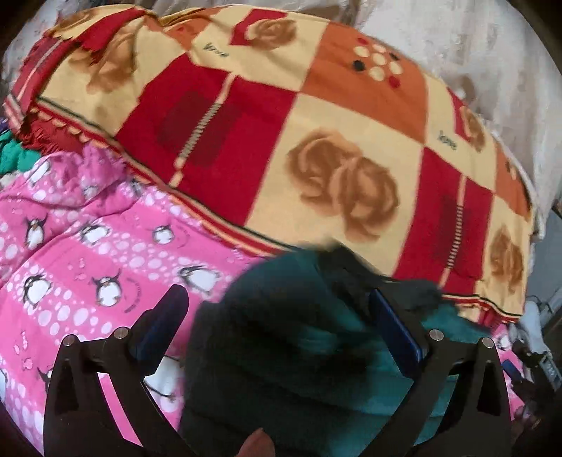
(1) Am I right that the point at (117,316) is closer to the camera than the point at (418,240), or not? Return JSON.
Solution: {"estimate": true}
(2) Which is at a greater distance from the camera, the point at (200,272) or the point at (451,231)? Return JSON.
Solution: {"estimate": "point at (451,231)"}
(3) Is the point at (168,397) or is the point at (348,125) the farther one from the camera? Return JSON.
Solution: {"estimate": "point at (348,125)"}
(4) what's the real distance the point at (168,397) to the point at (451,231)
[centimeters] Return JSON.
Solution: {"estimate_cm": 52.1}
